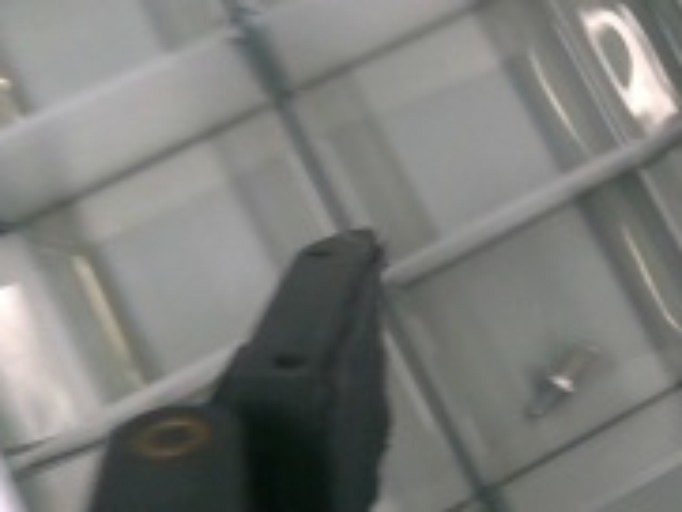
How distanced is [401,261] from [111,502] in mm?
111

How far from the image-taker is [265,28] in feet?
0.463

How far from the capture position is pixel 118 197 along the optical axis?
0.181 metres

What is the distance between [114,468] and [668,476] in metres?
0.135

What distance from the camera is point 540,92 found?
0.573 ft

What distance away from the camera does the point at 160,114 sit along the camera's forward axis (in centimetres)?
16.0

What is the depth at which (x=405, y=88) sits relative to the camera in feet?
0.582

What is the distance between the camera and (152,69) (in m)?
0.140

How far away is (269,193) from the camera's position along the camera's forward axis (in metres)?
0.178

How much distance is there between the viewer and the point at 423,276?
0.174 meters

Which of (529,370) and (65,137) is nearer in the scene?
(65,137)

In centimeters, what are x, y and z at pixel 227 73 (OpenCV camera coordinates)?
(-2.0, -3.3, 15.4)

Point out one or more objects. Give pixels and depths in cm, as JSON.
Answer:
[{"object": "small silver screw", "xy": [563, 374], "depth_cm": 17.1}]

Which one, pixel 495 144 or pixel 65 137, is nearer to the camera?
pixel 65 137

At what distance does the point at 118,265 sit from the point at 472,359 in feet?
0.252

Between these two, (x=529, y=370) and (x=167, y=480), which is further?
(x=529, y=370)

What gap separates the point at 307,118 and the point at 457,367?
6.2 cm

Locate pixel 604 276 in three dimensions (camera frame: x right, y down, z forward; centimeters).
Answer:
(5.7, 0.5, 17.1)
